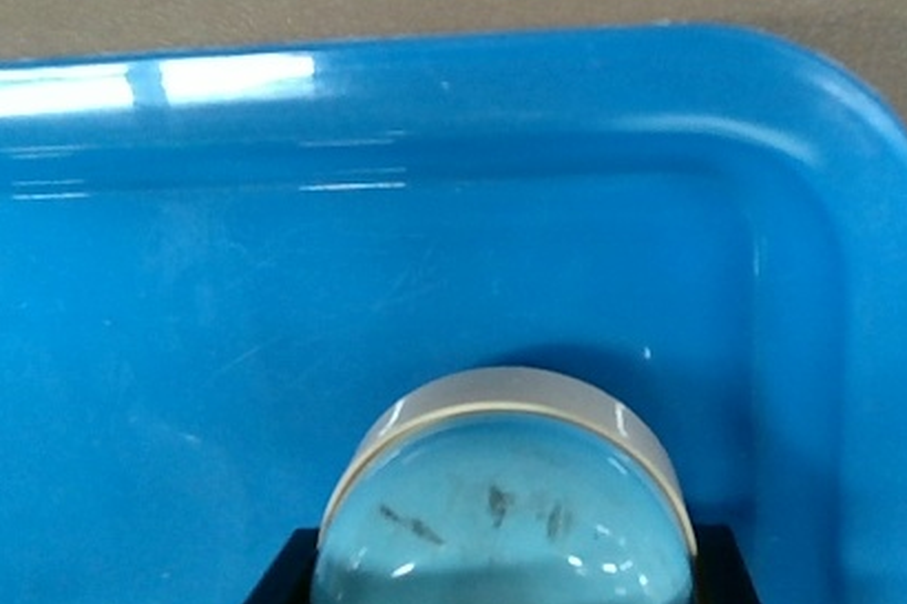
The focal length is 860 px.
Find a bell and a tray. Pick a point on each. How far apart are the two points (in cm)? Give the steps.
Bell: at (503, 567), depth ~ 11.4 cm
Tray: at (828, 158), depth ~ 11.2 cm
Gap in the image plane ~ 6.9 cm
Depth gap = 11.4 - 11.2 = 0.2 cm
Total distance = sqrt(gap in the image plane**2 + depth gap**2) = sqrt(6.9**2 + 0.2**2) = 6.9 cm
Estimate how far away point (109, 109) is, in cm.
12.1
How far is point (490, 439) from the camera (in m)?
0.124
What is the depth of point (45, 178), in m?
0.157
